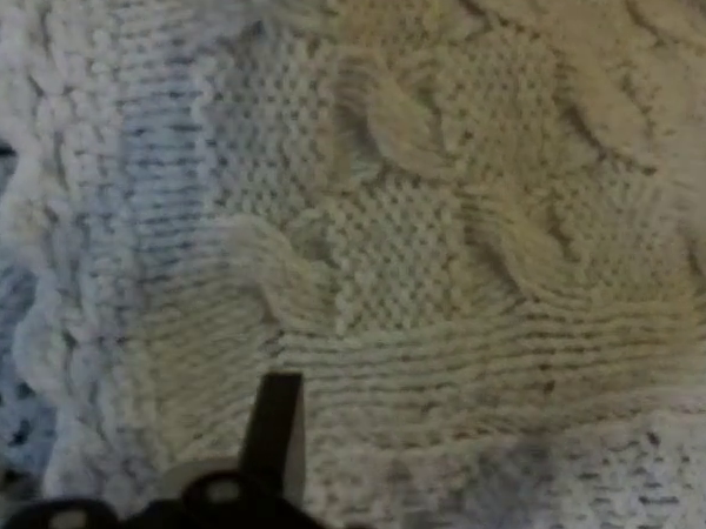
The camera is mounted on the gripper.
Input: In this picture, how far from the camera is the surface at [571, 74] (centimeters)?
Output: 20.9
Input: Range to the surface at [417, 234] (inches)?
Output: 7.6
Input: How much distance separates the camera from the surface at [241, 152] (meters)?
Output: 0.187
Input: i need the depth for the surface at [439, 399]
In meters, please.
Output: 0.190
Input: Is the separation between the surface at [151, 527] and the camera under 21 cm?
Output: yes
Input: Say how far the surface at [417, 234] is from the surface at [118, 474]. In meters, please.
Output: 0.084
